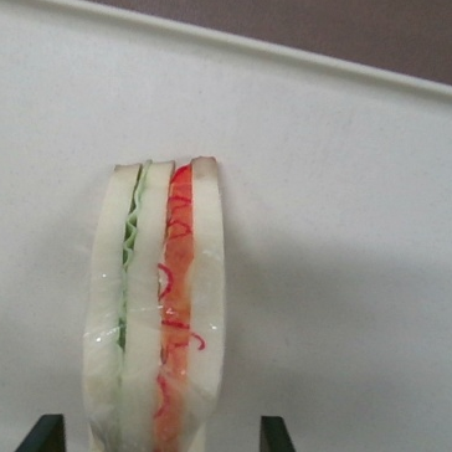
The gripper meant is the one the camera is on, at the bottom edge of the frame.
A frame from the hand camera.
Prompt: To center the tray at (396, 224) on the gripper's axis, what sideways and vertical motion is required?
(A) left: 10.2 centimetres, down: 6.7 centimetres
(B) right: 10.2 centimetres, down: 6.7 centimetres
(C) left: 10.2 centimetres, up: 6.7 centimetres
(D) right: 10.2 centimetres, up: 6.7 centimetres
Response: D

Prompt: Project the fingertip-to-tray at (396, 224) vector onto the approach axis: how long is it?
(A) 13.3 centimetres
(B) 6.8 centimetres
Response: B

